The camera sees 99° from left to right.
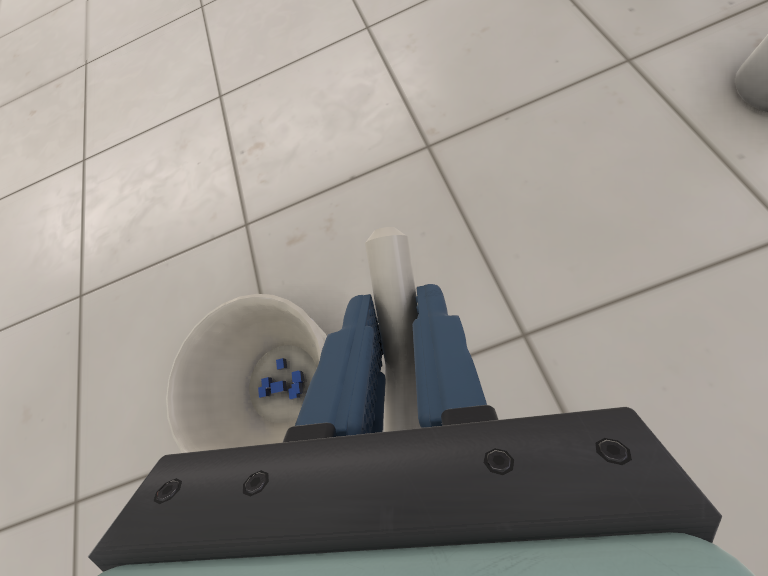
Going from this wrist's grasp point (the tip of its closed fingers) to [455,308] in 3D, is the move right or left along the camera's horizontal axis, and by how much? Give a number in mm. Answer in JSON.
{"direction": "right", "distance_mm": 51}

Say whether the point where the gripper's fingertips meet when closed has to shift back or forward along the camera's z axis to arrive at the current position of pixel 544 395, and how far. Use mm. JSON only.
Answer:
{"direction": "forward", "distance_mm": 83}

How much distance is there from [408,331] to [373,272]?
1.16 inches

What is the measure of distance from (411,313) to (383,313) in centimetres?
1.2

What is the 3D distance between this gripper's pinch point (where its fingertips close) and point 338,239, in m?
0.178

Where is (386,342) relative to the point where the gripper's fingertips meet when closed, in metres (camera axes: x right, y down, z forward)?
(-0.006, 0.010, -0.011)

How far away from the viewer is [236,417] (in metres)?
0.259

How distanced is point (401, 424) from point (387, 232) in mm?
80

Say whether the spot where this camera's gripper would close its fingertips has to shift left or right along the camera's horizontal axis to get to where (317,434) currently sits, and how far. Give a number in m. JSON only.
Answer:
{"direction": "left", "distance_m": 0.023}

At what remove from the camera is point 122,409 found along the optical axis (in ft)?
0.993

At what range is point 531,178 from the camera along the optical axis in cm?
29.2

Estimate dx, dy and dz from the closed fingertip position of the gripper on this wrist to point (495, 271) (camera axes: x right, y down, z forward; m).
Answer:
(0.085, -0.027, 0.119)

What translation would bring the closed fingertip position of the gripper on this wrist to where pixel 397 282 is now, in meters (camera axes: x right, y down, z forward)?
(-0.001, -0.015, -0.013)

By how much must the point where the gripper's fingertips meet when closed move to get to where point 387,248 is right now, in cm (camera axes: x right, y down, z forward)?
(-0.5, -3.0, -1.2)

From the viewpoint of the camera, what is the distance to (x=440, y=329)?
0.110m

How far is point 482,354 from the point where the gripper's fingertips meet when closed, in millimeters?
128

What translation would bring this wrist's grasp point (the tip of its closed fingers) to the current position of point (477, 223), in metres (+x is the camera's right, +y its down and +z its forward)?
(0.075, -0.069, 0.136)

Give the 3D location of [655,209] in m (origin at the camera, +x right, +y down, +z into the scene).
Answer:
(0.214, -0.062, 0.261)

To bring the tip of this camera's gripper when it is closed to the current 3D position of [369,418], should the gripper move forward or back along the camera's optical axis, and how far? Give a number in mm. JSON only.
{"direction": "back", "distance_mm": 46}

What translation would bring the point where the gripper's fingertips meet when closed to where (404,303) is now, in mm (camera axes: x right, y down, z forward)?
(2, -7, -12)
